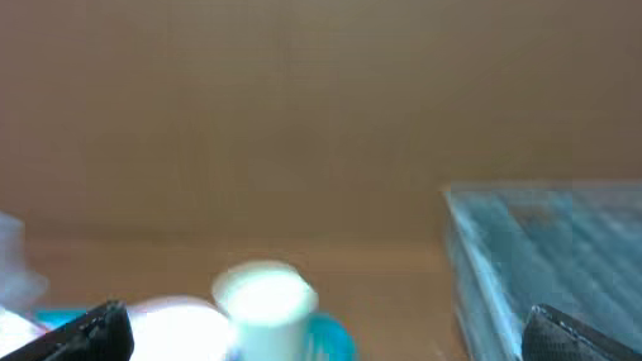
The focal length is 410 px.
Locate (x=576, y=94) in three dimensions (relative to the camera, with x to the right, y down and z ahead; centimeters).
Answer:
(34.5, -11.6, 54.3)

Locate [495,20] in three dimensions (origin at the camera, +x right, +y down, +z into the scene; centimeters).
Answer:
(23.0, -21.0, 53.1)

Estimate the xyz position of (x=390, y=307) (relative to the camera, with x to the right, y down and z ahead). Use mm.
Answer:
(79, 143, 466)

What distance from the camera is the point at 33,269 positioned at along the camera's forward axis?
0.615 meters

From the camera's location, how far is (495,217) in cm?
50.5

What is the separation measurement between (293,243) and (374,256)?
0.425 ft

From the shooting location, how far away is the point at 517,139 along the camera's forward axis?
0.572 metres

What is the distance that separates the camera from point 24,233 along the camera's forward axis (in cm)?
75.5

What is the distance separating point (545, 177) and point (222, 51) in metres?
0.501

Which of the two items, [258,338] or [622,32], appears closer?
[258,338]

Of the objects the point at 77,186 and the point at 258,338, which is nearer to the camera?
the point at 258,338

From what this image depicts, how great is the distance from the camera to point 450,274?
0.522 m

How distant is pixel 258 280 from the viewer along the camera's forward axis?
1.276ft

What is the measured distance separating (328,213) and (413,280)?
7.33 inches

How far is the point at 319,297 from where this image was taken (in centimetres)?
49.5

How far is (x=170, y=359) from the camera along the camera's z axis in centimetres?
37.8

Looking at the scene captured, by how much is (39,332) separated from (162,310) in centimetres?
13.8

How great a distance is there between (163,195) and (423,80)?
457 millimetres

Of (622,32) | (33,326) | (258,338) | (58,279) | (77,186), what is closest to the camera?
(258,338)

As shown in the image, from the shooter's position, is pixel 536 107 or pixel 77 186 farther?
pixel 77 186

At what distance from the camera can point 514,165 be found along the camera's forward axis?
0.583 meters

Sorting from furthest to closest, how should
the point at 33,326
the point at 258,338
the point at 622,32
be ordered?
the point at 622,32
the point at 33,326
the point at 258,338

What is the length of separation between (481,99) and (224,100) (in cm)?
37.2
